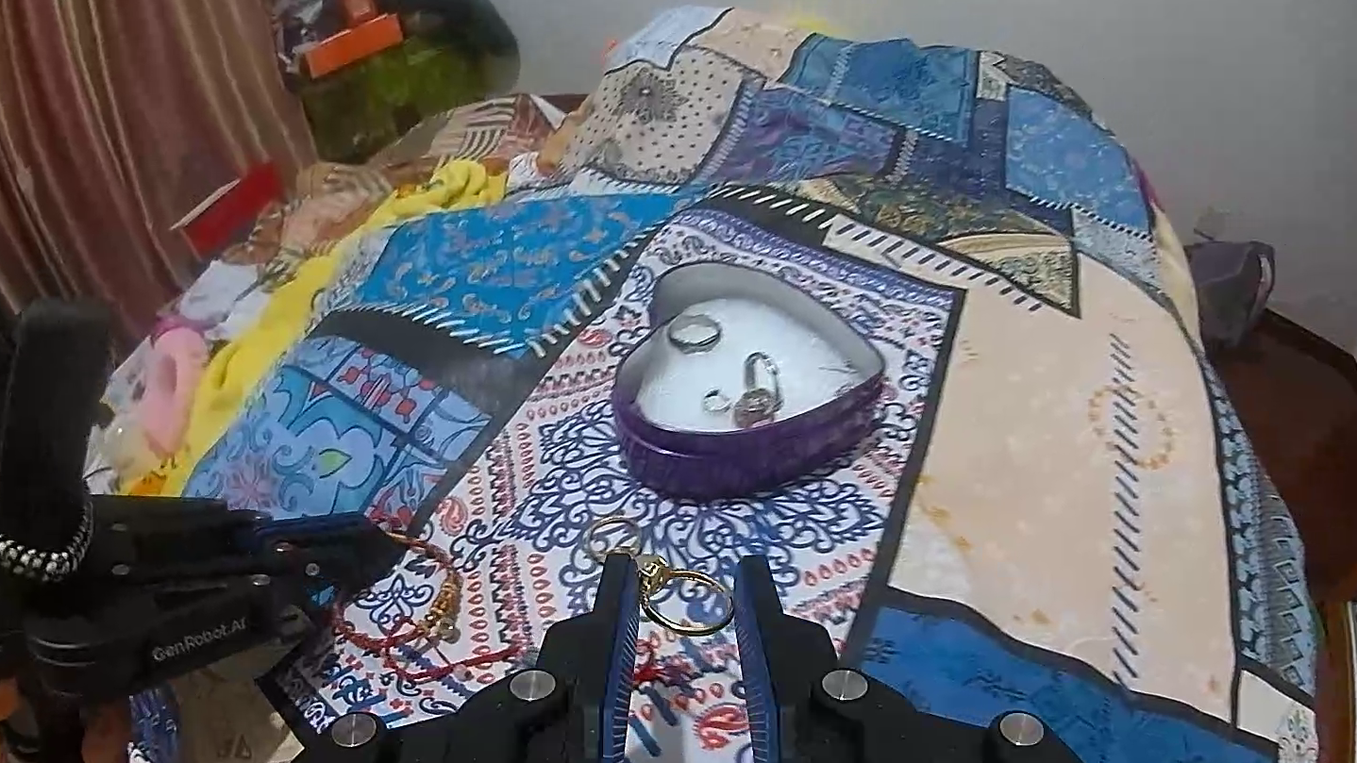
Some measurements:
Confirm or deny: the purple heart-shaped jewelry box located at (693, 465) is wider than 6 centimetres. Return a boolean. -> True
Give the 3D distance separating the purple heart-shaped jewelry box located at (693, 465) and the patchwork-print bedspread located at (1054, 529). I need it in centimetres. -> 14.6
